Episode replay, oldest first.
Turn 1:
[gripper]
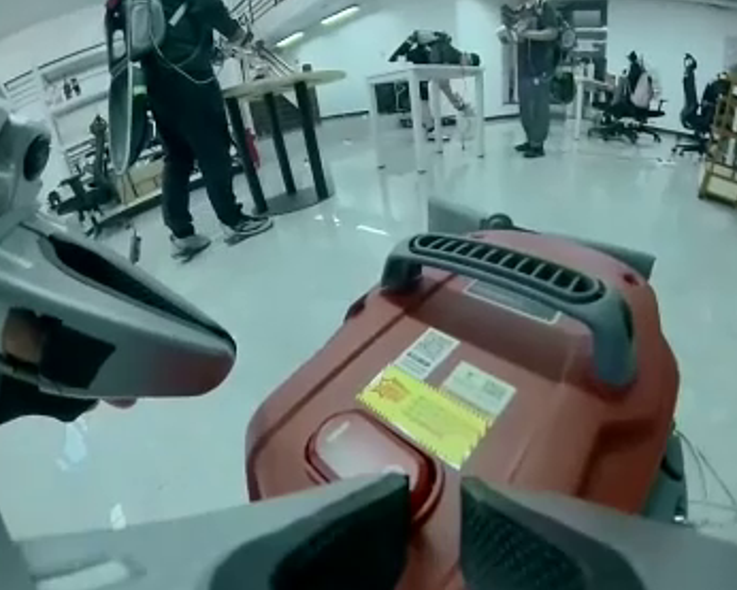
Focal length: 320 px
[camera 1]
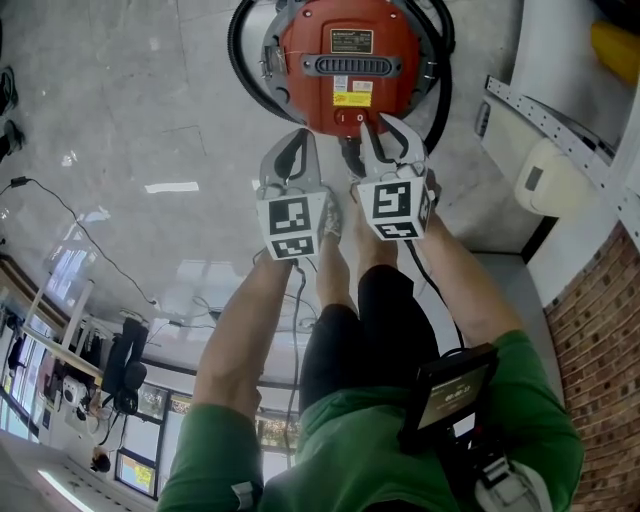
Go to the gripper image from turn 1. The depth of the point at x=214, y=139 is 5 ft.
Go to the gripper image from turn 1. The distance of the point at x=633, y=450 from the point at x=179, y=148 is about 6 ft.
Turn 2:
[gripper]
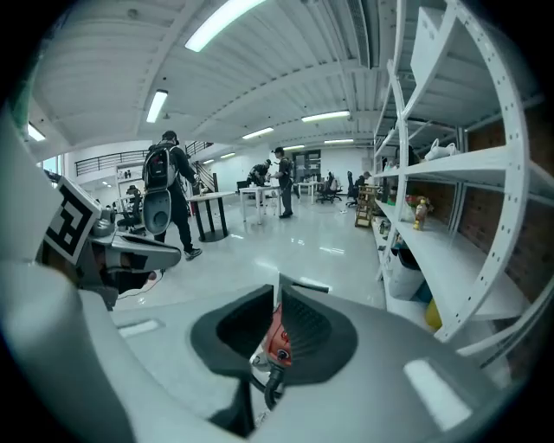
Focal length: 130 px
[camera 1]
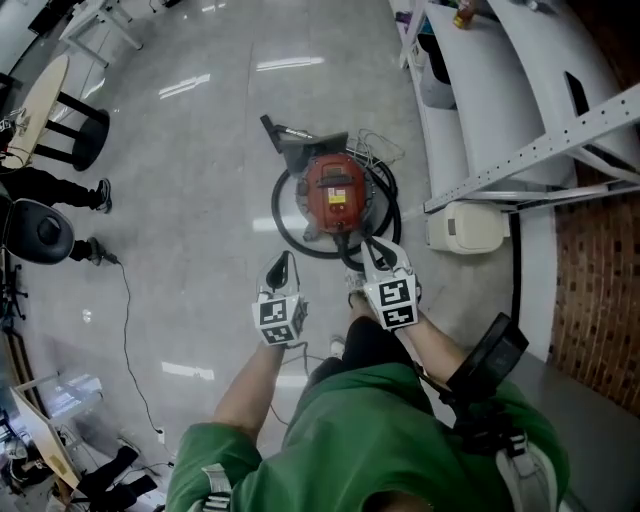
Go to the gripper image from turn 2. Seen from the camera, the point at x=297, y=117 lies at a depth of 11 ft.
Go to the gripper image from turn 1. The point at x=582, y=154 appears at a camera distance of 8 ft.
